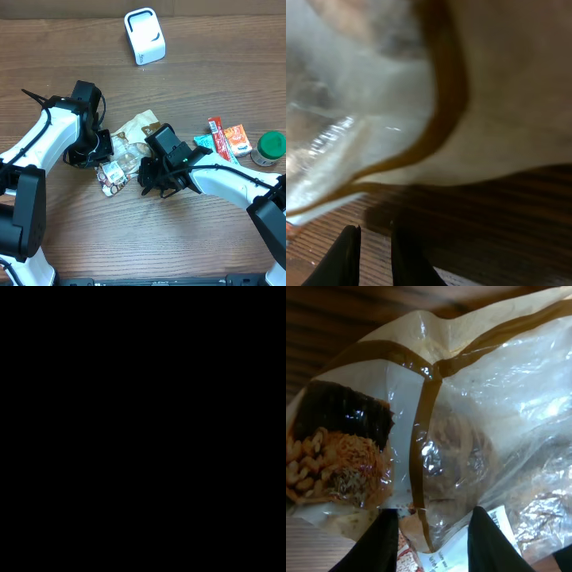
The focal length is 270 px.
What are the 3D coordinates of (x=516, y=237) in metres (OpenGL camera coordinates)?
(0.024, -0.027, -0.083)

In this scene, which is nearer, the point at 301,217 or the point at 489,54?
the point at 489,54

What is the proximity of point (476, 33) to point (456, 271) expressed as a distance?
0.242 ft

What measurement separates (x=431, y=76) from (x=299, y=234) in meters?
0.09

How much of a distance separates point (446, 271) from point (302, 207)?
55mm

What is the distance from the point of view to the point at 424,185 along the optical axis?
3.37 inches

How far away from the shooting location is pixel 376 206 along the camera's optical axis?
0.09 m

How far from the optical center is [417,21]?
0.223 ft

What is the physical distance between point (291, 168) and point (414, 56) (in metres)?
0.06

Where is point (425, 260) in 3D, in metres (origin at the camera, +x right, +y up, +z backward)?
(-0.001, -0.030, -0.070)

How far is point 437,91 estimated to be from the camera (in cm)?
7.2

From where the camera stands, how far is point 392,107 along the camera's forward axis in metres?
0.07

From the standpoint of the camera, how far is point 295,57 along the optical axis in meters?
0.08

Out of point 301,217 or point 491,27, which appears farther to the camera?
point 301,217

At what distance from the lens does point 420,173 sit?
0.273 feet

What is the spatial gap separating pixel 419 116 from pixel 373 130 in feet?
0.05

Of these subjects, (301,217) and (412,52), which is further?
(301,217)

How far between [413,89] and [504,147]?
0.03m

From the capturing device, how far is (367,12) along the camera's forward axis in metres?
0.07

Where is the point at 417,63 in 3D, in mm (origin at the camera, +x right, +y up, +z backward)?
(-3, 21, -70)

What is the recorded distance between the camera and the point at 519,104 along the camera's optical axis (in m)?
0.07
